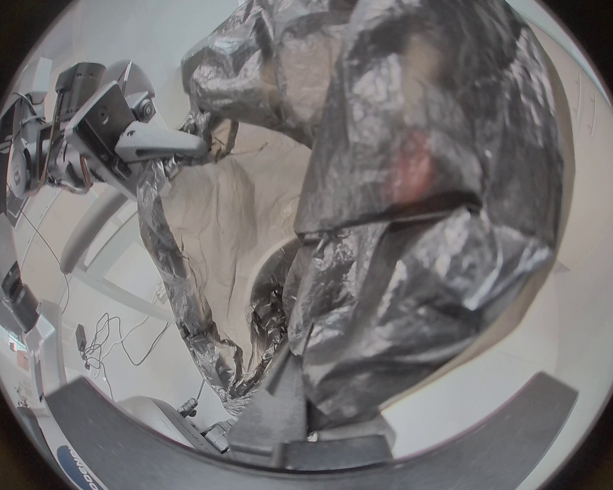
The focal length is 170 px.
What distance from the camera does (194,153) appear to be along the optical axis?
91mm

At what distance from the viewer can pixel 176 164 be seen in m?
0.088

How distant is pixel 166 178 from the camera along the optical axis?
8.8 centimetres

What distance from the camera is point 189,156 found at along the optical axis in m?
0.091

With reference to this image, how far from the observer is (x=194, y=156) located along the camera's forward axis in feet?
0.308

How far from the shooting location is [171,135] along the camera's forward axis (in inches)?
3.15

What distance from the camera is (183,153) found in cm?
8.8

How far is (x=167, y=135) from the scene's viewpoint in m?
0.079

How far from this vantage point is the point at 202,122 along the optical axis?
0.087 metres
